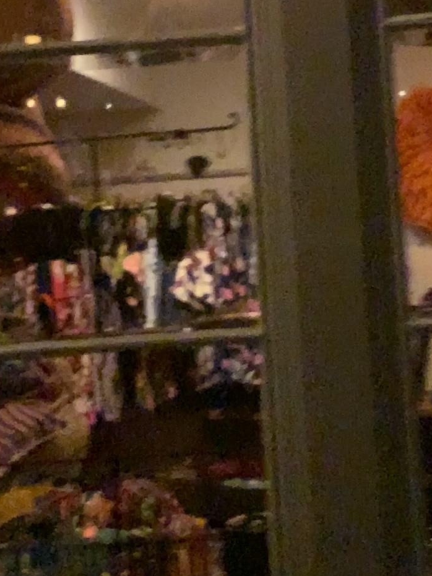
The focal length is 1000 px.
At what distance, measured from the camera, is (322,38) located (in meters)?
1.48

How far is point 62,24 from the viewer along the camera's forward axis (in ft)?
8.74

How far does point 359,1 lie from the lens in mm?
1486

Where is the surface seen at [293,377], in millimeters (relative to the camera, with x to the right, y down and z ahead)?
(117, 133, 1512)

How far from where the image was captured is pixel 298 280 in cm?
151

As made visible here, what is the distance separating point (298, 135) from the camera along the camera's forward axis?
4.90 ft

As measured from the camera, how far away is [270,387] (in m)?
1.53

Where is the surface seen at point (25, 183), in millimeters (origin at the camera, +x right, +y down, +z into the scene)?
(-434, -240, 2290)

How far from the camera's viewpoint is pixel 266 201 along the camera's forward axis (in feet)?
5.01

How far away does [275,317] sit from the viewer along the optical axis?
1.52m

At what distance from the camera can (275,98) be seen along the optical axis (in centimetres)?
150
